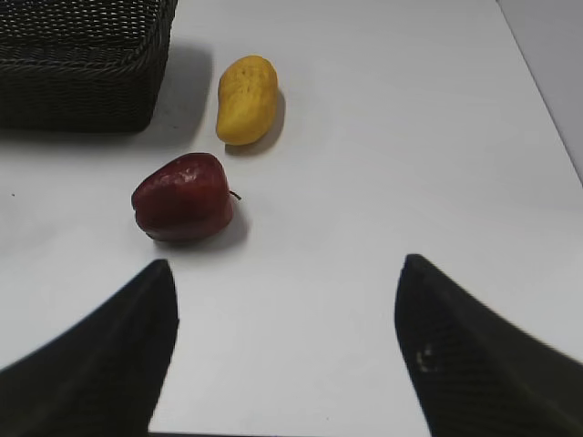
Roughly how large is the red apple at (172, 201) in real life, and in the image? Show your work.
Real span ~ 7.6 cm
Opposite edges: (135, 212), (228, 187)
Span in the image = sqrt((228 - 135)**2 + (212 - 187)**2) = 96 px
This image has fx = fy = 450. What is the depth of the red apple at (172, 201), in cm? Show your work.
Depth = focal length * real span / span in the image = 450 * 7.6 / 96 = 35.6 cm
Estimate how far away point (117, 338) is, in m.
0.085
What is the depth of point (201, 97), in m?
0.508
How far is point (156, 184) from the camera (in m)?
0.353
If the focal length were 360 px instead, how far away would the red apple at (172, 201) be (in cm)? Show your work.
Depth = focal length * real span / span in the image = 360 * 7.6 / 96 = 28.5 cm
